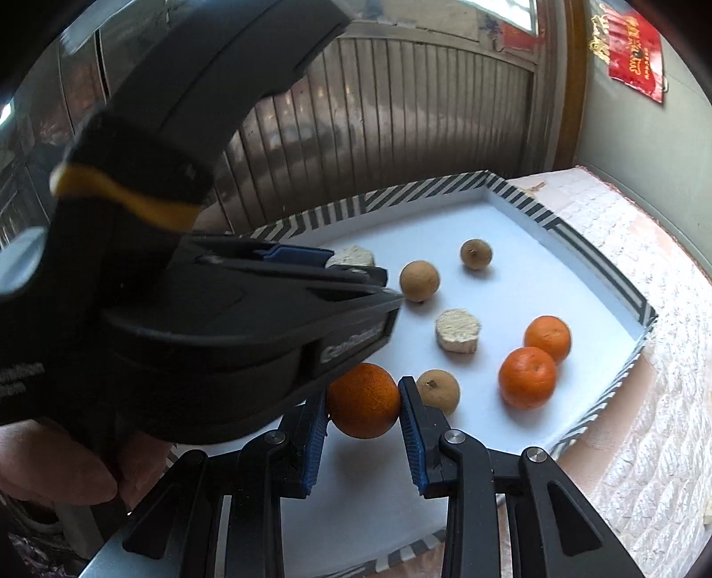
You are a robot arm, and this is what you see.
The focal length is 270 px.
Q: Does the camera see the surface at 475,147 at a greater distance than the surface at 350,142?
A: Yes
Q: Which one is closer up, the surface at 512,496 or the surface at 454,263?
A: The surface at 512,496
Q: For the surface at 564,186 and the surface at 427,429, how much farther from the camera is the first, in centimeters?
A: 22.5 centimeters
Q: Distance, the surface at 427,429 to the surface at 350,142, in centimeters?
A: 33.6 centimeters
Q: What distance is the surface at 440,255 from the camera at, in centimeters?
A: 20.8 centimeters
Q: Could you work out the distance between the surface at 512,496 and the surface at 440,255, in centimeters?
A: 18.2 centimeters
